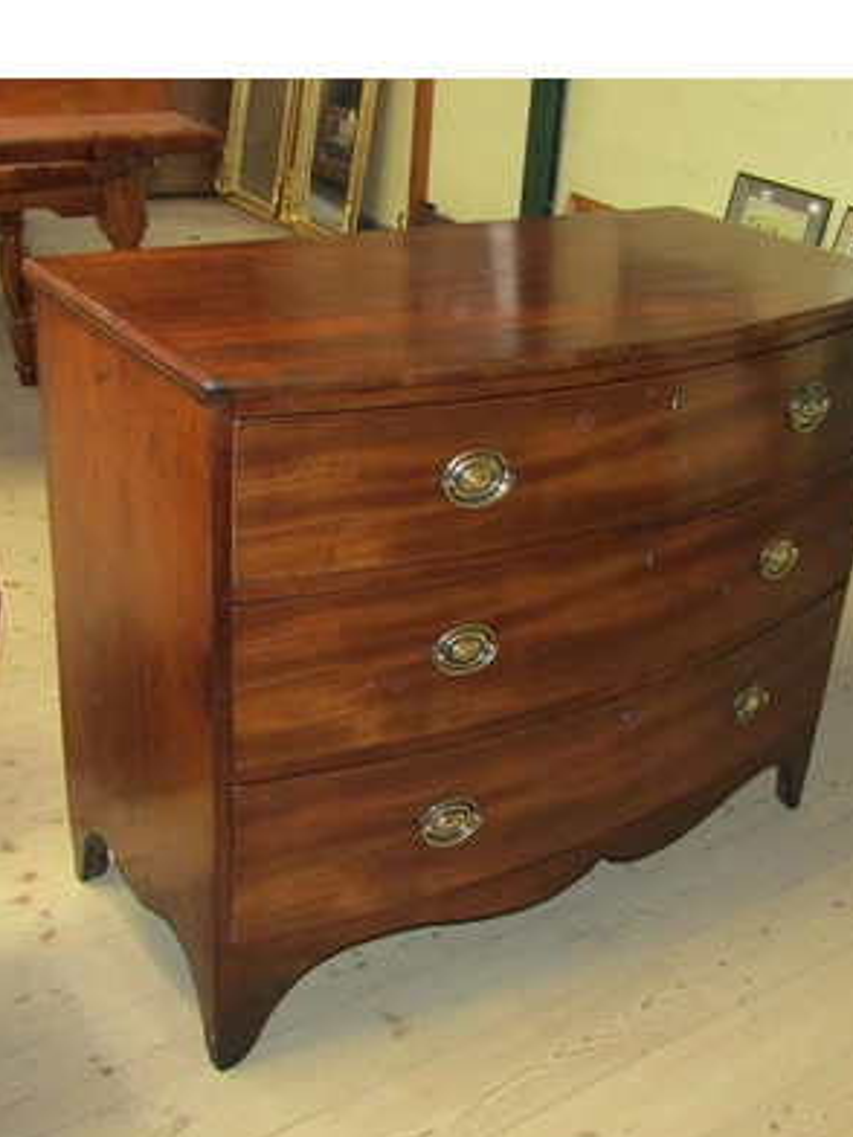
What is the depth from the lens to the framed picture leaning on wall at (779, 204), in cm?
415.4
